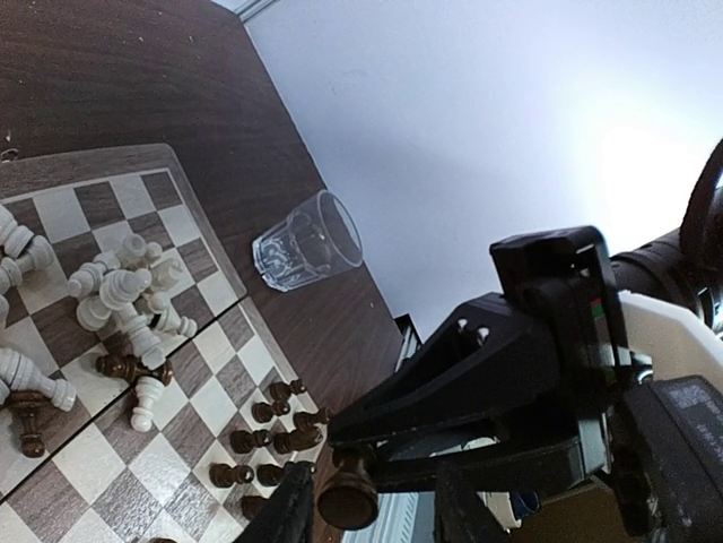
With point (137,282) as zero, what's the depth of point (257,264)? [inches] Relative to point (137,282), point (257,264) is further back by 8.7 inches.
how far away is point (109,51) from point (452,82)
[inches] Point (452,82) and point (109,51) are 21.2 inches apart.
At what distance from the camera does point (478,498) appear? [inches] Seen from the camera, point (478,498) lies at a depth of 2.9 inches.
How far does point (452,82) lie from the point of view of this shot? [inches] Seen from the camera, point (452,82) lies at a depth of 23.6 inches.
Find the depth of point (501,147). [inches] The depth of point (501,147) is 24.2 inches.
For this image, is point (362,222) less than 20 inches away from the camera? True or false? False.
